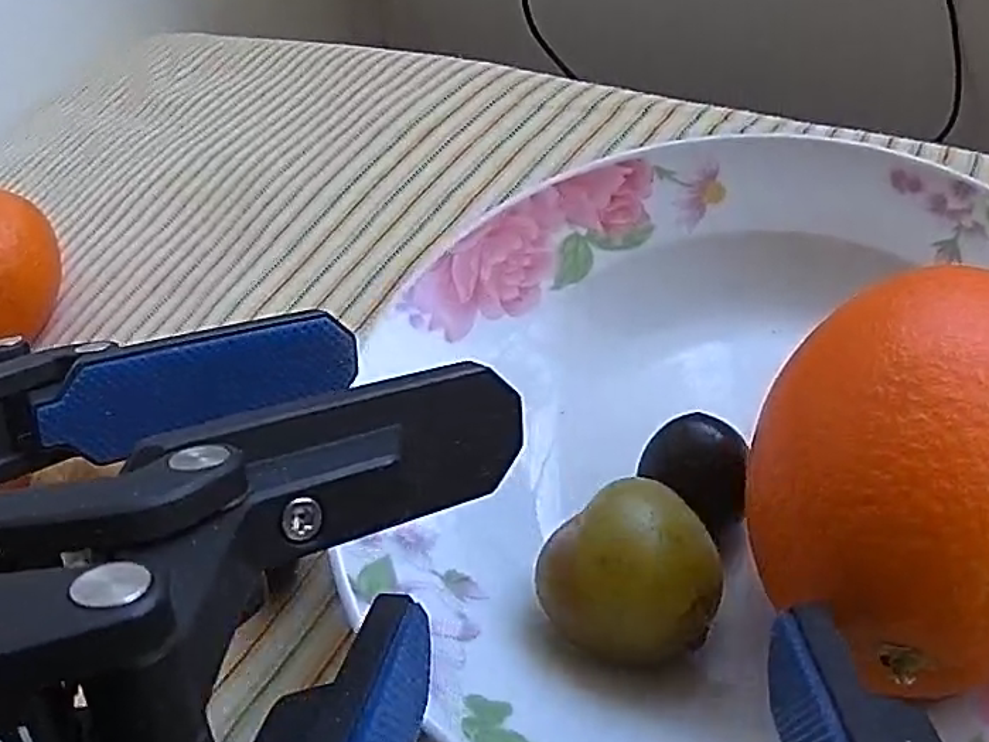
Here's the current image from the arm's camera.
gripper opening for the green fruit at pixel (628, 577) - 3.2 cm
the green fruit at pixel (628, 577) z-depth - 14.3 cm
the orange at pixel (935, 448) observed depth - 11.4 cm
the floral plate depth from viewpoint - 21.5 cm
